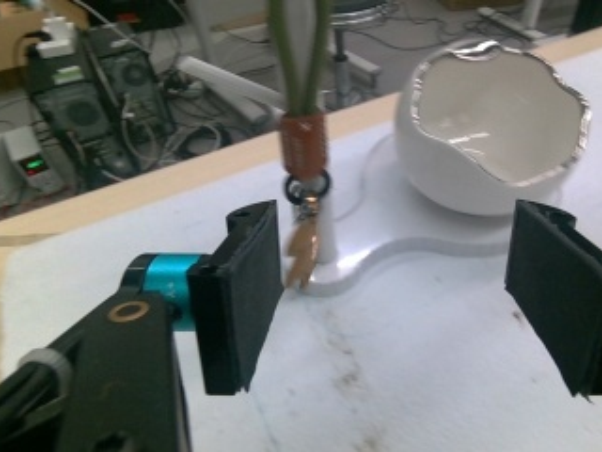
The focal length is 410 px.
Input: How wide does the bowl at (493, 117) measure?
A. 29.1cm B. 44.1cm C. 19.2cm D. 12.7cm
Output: D
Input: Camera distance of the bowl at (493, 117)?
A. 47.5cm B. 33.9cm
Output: B
